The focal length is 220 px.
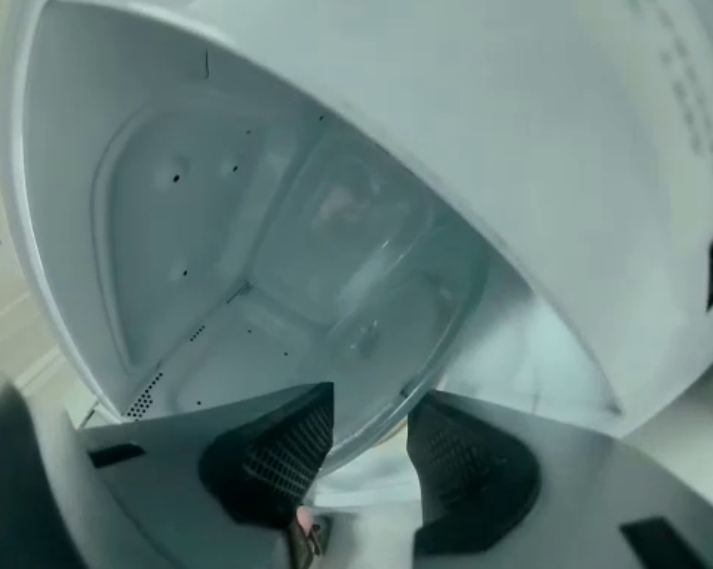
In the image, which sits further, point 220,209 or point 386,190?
point 386,190

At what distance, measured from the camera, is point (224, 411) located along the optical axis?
6.4 centimetres

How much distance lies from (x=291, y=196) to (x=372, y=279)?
0.149 metres

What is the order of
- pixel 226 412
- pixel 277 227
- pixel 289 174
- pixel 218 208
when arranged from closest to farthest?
pixel 226 412 → pixel 218 208 → pixel 289 174 → pixel 277 227

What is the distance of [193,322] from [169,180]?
0.593ft

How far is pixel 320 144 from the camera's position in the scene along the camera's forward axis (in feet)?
0.729

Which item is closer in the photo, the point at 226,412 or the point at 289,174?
the point at 226,412

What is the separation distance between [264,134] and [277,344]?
0.919ft

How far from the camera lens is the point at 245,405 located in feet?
0.231

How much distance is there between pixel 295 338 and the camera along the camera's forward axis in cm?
34.8

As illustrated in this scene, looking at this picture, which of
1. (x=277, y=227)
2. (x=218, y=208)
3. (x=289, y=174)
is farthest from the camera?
(x=277, y=227)

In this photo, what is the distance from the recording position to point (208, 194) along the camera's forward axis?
0.160 metres

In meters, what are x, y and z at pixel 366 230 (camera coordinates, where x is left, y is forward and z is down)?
(-0.013, 0.273, -0.067)

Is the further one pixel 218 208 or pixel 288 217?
pixel 288 217

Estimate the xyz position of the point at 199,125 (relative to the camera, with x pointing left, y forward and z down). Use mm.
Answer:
(98, 104, -97)

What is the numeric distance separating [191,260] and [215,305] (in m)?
0.100

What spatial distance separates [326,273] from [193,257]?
0.565ft

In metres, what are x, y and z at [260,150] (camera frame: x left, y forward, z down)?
(0.086, 0.171, -0.117)

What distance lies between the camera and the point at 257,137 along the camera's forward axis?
6.11 inches

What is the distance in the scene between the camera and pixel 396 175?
22.8 cm

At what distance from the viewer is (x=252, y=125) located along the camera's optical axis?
0.141 meters

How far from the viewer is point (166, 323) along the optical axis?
0.629 ft

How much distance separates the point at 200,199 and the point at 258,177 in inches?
2.56
